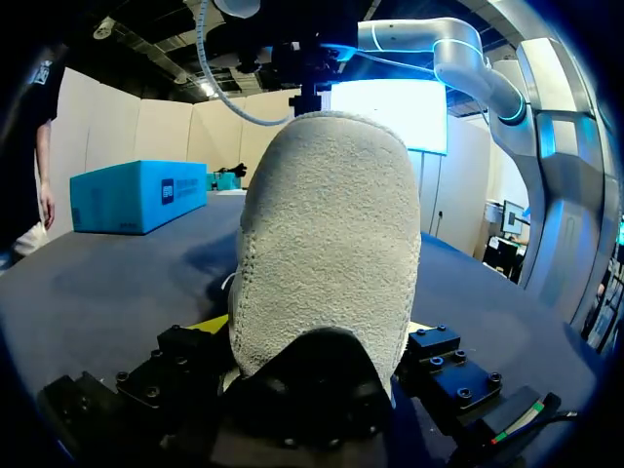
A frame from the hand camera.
0.91 m — is the spot at [448, 240] closer than that to the camera? Return a boolean.

False

Please compare the spot at [448, 212] and the spot at [191, 192] and say which is nearer to the camera.

The spot at [191, 192].

I want to know how far the spot at [174, 210] is from the camera.

Approximately 0.41 m.

what is distance of the spot at [230, 162] to the camera

Approximately 2.29 m.

Give the depth of the spot at [232, 131] relative to the camera.

Approximately 2.16 m.

I want to know how far the spot at [174, 210] is from the spot at [191, 192].

Approximately 0.11 m.

Tell me the distance from the viewpoint to the spot at [429, 214].

Approximately 2.15 m.

Taking depth into account, what's the distance between the spot at [448, 240] and the spot at [448, 212]?

Approximately 0.37 m.

